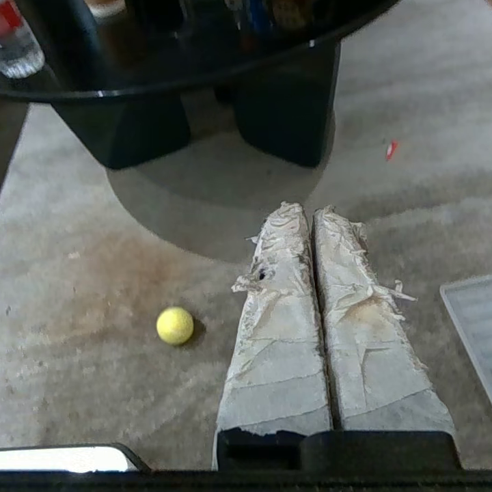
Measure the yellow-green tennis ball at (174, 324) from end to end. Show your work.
Physical size ≈ 6.7 cm
Edges: (174, 307), (174, 344)
Size in the image = 344 - 307 = 37 px
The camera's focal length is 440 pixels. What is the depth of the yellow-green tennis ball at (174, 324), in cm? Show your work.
Distance from the camera = focal length * physical size / size in the image = 440 * 6.7 / 37 = 79.7 cm
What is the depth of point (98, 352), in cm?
83.3
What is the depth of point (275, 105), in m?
0.95
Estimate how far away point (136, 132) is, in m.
1.06
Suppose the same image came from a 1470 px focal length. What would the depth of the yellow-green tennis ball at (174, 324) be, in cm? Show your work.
Distance from the camera = focal length * physical size / size in the image = 1470 * 6.7 / 37 = 266.2 cm
